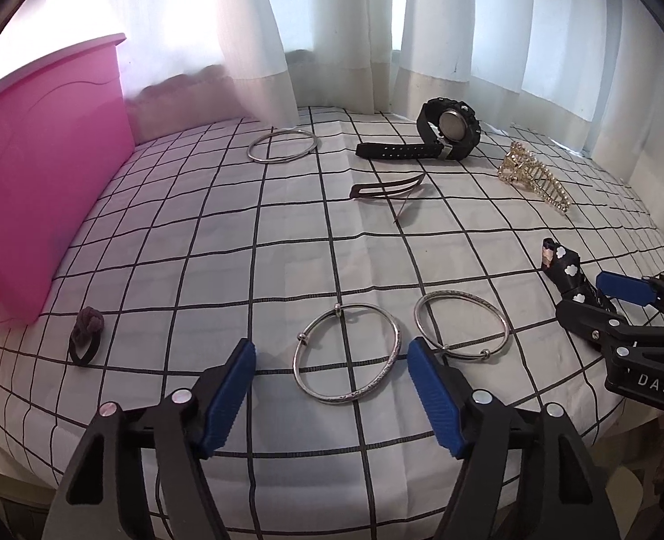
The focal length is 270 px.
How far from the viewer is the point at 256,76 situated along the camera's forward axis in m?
0.230

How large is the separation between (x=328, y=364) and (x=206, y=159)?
0.787ft

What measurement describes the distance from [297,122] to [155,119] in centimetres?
23.6

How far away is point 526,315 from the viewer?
0.132m

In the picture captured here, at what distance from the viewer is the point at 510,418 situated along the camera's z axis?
5.9 cm

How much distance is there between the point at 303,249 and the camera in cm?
16.3

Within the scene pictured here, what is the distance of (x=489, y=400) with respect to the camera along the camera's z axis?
67 millimetres

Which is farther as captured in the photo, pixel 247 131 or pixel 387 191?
pixel 247 131

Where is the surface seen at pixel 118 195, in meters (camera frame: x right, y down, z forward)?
(-0.233, -0.082, 0.223)

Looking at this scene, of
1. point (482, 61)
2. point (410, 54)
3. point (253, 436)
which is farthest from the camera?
point (482, 61)

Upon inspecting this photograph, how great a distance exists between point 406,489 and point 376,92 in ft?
1.275

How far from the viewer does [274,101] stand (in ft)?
0.836

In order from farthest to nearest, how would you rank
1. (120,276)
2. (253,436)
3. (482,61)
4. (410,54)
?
1. (482,61)
2. (410,54)
3. (120,276)
4. (253,436)

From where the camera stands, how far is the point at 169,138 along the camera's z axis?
0.313m

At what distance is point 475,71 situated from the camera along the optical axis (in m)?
0.286

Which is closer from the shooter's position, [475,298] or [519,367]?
[519,367]

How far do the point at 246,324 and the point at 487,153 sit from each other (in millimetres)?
306

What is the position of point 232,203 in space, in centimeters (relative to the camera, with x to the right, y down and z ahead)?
(-7.6, -5.1, 19.5)

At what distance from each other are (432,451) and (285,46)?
1.417 feet

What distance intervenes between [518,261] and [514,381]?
0.291ft

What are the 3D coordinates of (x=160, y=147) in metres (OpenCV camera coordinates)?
(-0.232, -0.166, 0.288)

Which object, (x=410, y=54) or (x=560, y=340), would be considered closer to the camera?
(x=560, y=340)

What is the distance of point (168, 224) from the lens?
0.185m
